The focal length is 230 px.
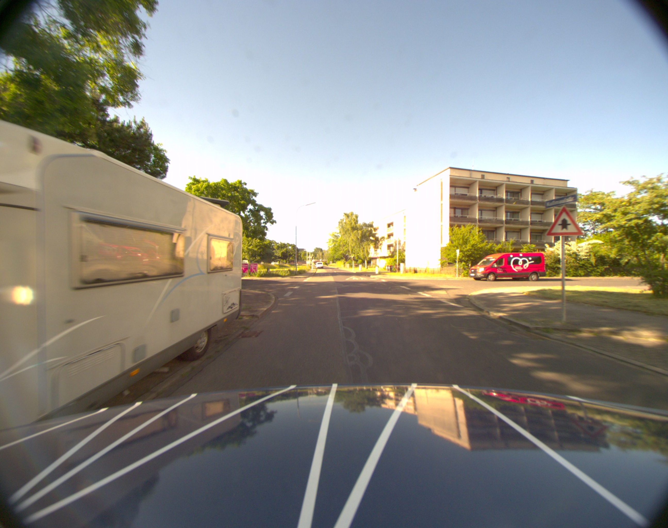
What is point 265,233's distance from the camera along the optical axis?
30.3 meters

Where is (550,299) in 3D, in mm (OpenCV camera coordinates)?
(8725, 1348, 9516)

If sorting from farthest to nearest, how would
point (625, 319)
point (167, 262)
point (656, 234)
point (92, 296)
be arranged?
point (656, 234) > point (625, 319) > point (167, 262) > point (92, 296)

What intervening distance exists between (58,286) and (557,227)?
854 centimetres

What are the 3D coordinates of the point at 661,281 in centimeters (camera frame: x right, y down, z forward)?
(1121, 51, 806)

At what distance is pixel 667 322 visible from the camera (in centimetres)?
606

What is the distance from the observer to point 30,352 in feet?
5.32

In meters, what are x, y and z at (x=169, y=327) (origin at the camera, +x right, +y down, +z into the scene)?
(-2.11, 0.78, 2.98)

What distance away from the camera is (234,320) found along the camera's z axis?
497 cm

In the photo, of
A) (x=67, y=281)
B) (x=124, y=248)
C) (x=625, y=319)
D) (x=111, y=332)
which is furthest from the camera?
(x=625, y=319)

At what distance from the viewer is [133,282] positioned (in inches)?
97.0

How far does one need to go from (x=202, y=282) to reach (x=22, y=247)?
85.9 inches

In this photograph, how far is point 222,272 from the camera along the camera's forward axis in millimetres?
4596

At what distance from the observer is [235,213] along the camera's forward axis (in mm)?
28447

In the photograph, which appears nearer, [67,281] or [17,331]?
[17,331]

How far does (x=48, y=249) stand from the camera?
1.69 meters

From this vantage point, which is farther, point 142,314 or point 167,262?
point 167,262

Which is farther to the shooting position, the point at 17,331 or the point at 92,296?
the point at 92,296

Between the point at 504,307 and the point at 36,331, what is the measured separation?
36.6 feet

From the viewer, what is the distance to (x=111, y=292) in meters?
2.25

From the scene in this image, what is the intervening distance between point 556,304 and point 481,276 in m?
11.7

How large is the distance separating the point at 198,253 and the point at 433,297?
1097 cm

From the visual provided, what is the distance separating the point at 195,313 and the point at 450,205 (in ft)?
106
